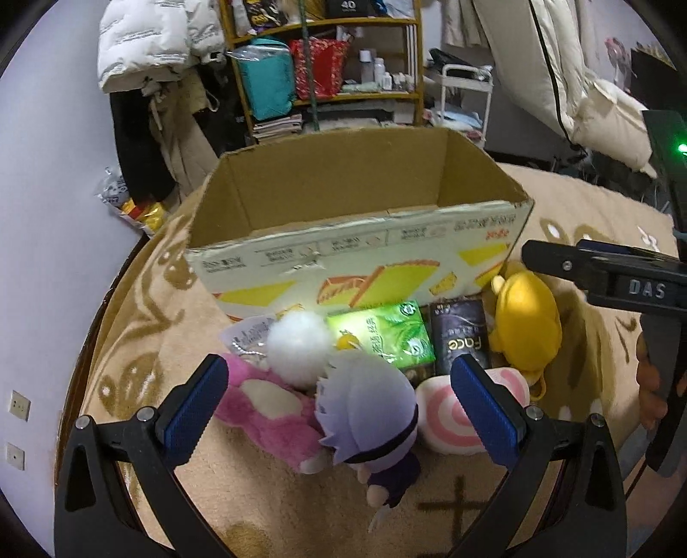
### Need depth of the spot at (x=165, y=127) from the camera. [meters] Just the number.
0.680

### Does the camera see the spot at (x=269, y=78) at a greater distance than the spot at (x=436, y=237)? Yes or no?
yes

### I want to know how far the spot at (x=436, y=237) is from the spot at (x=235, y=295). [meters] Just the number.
0.141

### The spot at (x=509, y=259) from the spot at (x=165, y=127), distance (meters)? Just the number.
1.065

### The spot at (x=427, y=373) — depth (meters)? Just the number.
0.182

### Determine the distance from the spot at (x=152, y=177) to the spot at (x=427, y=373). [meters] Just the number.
1.039

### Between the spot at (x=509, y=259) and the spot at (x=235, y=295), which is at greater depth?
spot at (x=509, y=259)

